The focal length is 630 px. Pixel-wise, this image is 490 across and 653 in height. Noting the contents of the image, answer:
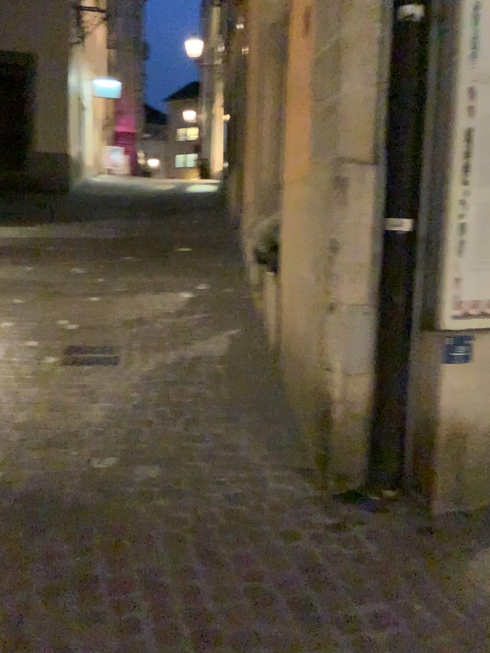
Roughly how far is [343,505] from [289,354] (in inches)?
39.9

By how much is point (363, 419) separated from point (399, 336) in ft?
1.30

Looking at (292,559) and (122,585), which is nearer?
(122,585)

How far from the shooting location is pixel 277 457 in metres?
3.06

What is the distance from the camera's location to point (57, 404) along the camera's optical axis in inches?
139

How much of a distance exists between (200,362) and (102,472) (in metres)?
1.53

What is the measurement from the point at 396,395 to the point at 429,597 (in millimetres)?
860

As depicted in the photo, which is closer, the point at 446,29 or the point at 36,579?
the point at 36,579

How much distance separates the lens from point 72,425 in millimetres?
3268

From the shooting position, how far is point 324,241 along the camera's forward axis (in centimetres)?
263

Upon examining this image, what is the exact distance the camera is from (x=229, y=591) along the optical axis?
6.72 ft

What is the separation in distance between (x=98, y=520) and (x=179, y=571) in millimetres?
448

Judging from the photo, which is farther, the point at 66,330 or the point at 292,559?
the point at 66,330

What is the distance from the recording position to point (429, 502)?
266cm

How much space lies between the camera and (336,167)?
8.61ft

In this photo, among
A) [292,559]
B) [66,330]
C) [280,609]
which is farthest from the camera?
[66,330]

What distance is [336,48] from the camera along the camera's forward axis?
2.59 m

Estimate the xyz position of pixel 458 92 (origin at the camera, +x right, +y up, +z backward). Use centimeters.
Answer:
(86, 94, -249)

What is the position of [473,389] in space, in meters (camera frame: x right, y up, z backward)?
(0.98, -0.27, -2.70)

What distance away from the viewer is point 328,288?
2656 mm

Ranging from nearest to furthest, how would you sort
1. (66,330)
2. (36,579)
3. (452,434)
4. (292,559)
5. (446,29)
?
(36,579) < (292,559) < (446,29) < (452,434) < (66,330)

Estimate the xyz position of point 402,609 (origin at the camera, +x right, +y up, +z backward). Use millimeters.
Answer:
(487, -874, -1990)

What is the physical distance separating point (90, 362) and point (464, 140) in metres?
2.73
